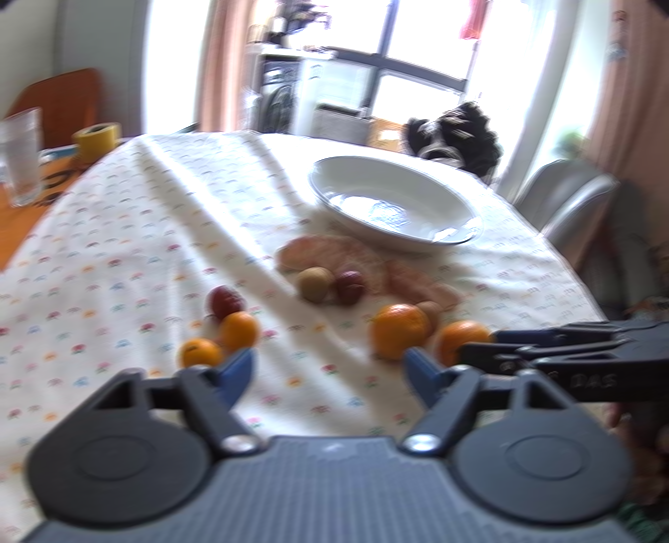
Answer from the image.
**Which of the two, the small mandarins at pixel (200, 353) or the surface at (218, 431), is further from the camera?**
the small mandarins at pixel (200, 353)

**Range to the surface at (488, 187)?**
roughly 50.7 inches

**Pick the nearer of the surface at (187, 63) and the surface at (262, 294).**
the surface at (262, 294)

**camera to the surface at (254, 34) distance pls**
roughly 50.7 inches

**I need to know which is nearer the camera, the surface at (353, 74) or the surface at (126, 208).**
the surface at (126, 208)

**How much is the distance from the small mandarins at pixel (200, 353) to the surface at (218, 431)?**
roughly 4.4 inches

